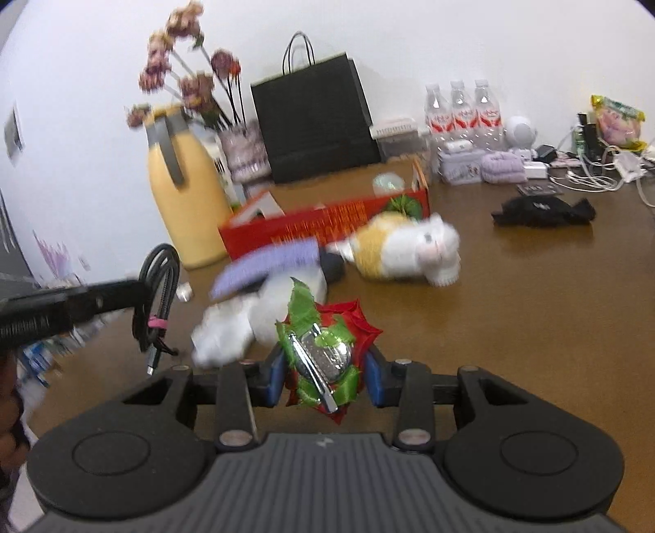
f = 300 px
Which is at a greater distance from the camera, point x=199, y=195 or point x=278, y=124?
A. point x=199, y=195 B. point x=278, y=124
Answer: B.
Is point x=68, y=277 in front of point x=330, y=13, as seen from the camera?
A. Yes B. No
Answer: B.
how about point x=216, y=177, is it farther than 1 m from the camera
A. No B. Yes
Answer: A.
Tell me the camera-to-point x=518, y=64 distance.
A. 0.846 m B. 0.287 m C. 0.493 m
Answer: C.
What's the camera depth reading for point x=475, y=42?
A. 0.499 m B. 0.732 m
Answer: A.
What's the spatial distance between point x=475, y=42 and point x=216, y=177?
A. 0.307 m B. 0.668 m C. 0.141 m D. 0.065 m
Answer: B.
